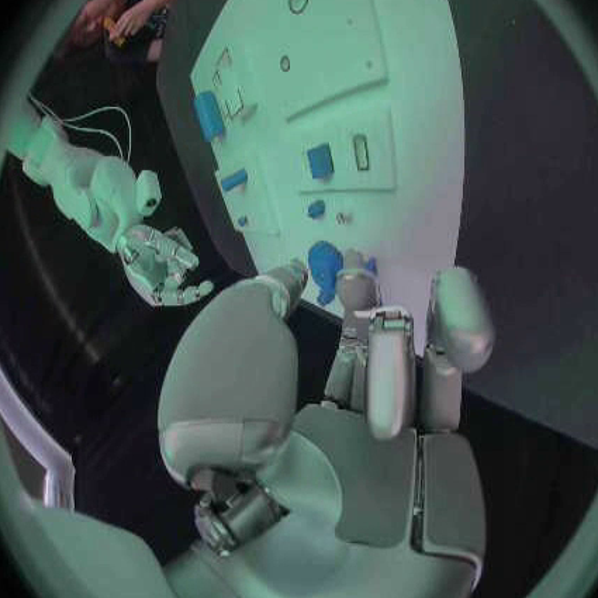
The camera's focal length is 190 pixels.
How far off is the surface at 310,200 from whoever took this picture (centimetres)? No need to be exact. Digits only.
21
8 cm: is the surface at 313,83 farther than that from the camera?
Yes
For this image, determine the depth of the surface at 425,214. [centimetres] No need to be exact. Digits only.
13
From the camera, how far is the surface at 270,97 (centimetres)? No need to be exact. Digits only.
16
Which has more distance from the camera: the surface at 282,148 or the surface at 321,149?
surface at 282,148
